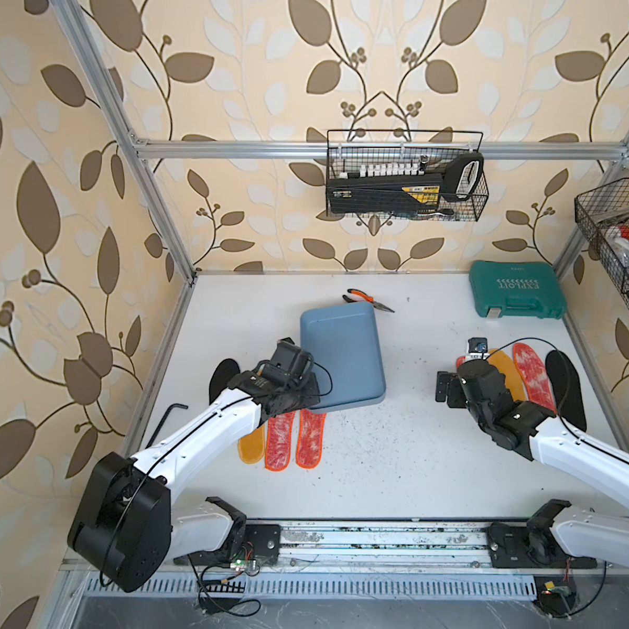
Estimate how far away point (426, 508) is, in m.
0.809
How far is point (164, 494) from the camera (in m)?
0.418
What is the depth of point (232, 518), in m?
0.644
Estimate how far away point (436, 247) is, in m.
1.191
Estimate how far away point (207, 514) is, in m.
0.600
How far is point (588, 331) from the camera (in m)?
1.145
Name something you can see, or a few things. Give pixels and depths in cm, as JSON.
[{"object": "green tool case", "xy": [500, 289], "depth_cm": 112.9}]
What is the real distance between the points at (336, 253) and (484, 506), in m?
0.785
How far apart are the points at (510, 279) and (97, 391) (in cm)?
110.9
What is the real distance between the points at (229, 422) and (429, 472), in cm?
50.7
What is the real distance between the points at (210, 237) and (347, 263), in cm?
42.5
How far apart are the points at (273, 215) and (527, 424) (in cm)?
83.3
